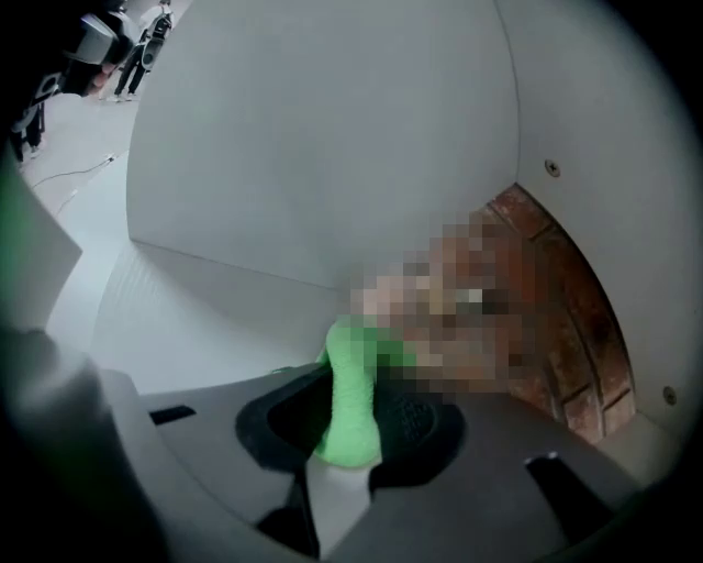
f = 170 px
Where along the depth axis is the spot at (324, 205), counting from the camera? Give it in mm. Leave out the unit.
94
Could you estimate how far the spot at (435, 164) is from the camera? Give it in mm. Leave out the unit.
88
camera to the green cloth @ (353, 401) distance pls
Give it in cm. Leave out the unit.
8.4
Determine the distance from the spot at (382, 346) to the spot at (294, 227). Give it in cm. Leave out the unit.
9.6
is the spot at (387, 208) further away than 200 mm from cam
no
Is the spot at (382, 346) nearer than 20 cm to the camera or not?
yes
